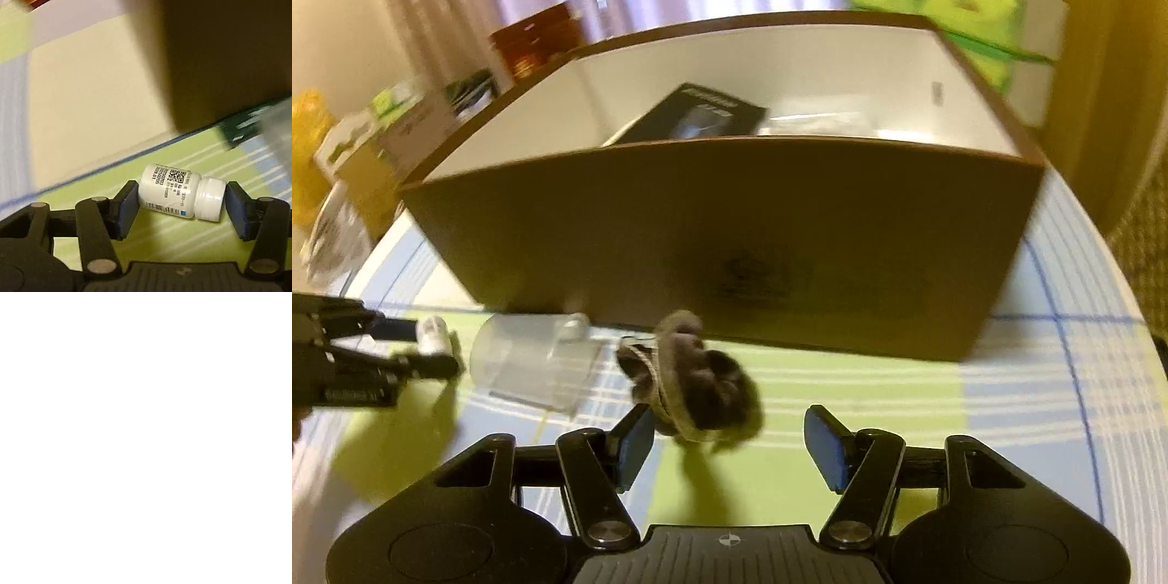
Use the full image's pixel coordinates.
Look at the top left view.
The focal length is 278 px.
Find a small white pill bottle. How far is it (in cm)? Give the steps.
Pixel: (182, 192)
Endpoints: (138, 184), (222, 201)
Apparent size = √((222 - 138)² + (201 - 184)²) = 86 px
Actual size ≈ 4.6 cm
Distance from the camera = focal length · actual size / apparent size = 278 · 4.6 / 86 = 14.9 cm
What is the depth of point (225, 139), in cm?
19.7
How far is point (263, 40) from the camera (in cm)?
15.2
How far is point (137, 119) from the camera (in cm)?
20.9
